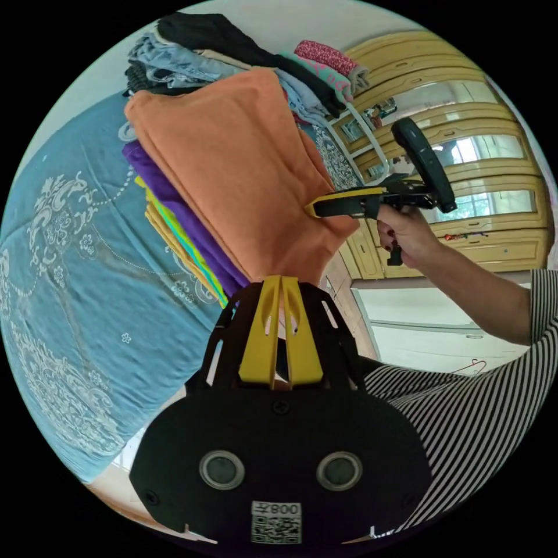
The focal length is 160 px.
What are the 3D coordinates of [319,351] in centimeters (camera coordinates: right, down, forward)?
(1.7, 3.2, 7.2)

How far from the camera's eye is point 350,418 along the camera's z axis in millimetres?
42

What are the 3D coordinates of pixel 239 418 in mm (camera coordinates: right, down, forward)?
(-15, 45, 43)

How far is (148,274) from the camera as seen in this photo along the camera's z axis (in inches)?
14.11

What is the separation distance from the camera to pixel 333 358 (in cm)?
6.8

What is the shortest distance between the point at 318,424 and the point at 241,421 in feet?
0.085

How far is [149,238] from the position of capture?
348 mm

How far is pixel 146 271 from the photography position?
355 millimetres

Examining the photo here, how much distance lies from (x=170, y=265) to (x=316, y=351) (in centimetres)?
46.5

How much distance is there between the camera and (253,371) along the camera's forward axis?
0.064m

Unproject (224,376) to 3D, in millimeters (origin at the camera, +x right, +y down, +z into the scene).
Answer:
(-25, 39, 60)

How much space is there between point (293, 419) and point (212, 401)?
0.030m

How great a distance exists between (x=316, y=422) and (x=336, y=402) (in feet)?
0.034

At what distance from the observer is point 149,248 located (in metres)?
0.351

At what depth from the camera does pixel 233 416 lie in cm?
4.3

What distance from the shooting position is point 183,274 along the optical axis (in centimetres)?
40.8
